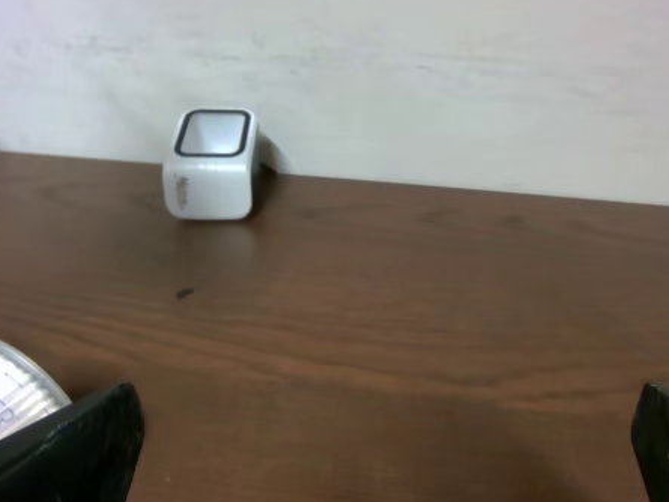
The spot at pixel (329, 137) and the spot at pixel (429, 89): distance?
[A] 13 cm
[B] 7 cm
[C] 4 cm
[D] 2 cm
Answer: [A] 13 cm
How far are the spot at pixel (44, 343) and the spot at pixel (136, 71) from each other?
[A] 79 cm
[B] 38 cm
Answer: [B] 38 cm
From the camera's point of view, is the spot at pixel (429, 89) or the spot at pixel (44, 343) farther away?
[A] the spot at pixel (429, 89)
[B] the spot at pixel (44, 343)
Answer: [A] the spot at pixel (429, 89)
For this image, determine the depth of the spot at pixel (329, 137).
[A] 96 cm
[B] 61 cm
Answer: [B] 61 cm
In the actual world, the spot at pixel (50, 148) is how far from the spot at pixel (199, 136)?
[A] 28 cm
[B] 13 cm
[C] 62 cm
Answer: [A] 28 cm
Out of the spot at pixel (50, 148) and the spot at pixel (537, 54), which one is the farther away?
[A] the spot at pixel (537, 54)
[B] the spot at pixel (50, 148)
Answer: [B] the spot at pixel (50, 148)
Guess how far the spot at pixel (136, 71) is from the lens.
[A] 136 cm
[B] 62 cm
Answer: [B] 62 cm
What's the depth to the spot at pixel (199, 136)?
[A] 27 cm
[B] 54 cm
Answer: [B] 54 cm
